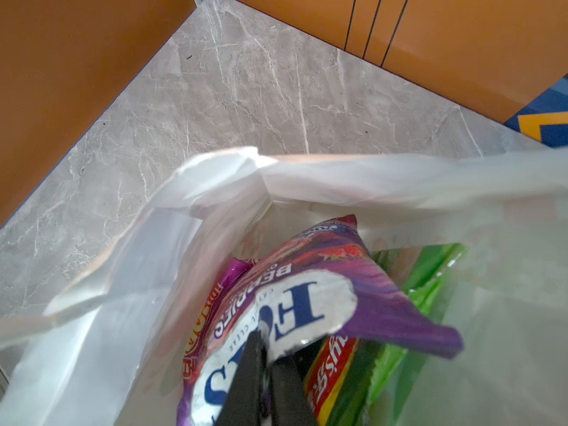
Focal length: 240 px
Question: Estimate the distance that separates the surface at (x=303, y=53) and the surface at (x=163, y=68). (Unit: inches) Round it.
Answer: 11 in.

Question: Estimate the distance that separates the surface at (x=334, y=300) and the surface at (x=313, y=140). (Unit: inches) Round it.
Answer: 13 in.

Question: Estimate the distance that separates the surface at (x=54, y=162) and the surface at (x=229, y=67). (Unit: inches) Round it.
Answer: 15 in.

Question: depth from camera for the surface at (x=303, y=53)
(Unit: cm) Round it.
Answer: 43 cm.

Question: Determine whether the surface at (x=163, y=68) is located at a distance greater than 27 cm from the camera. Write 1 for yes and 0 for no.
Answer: 1

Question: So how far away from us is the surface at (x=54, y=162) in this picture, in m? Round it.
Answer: 0.42 m.

